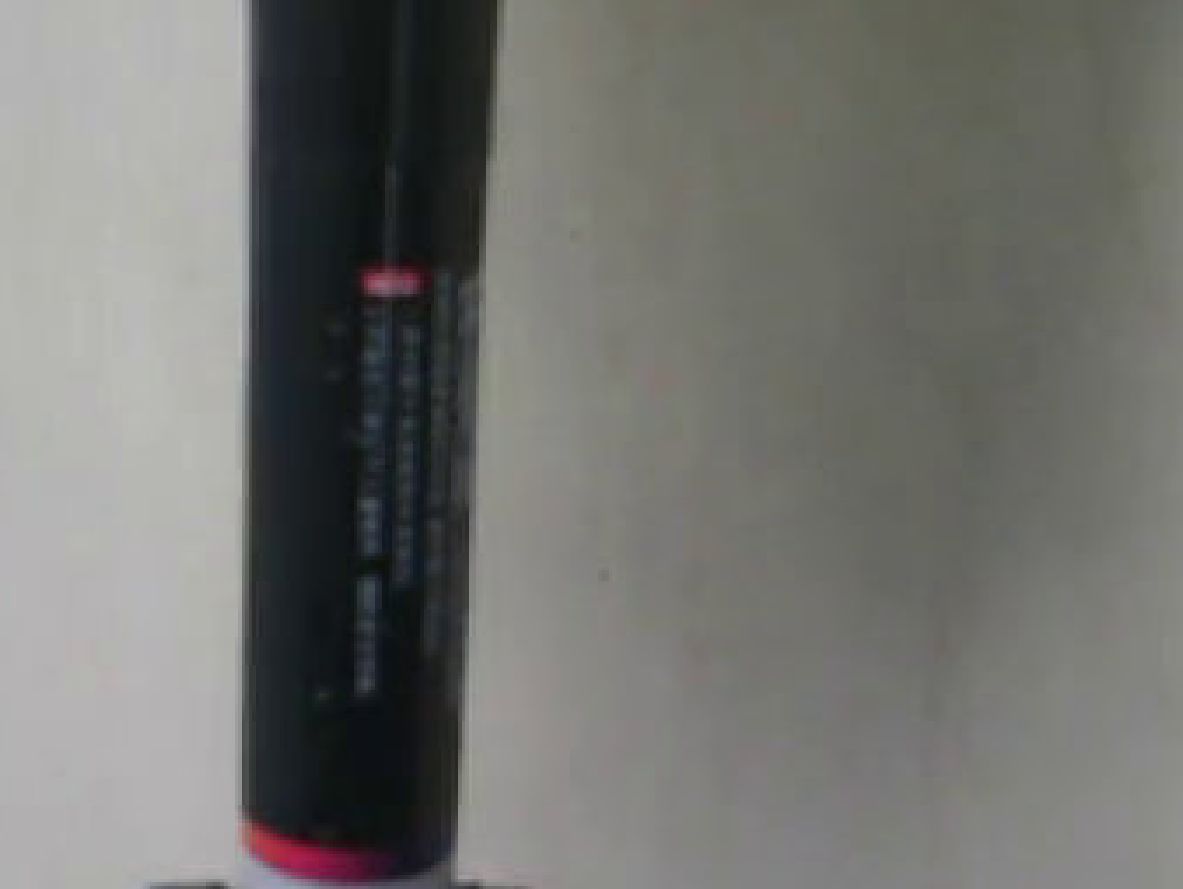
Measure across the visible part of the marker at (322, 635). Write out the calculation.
Actual size ≈ 1.3 cm
Edges: (245, 635), (462, 637)
Size in the image = √((462 − 245)² + (637 − 635)²) = 217 px
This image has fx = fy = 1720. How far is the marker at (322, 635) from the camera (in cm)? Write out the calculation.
Distance = focal length × actual size / size in the image = 1720 × 1.3 / 217 = 10.3 cm
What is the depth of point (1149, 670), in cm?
13.9
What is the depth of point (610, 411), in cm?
16.0
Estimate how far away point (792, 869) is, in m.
0.16
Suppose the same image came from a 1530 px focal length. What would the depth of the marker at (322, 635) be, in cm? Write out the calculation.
Distance = focal length × actual size / size in the image = 1530 × 1.3 / 217 = 9.2 cm
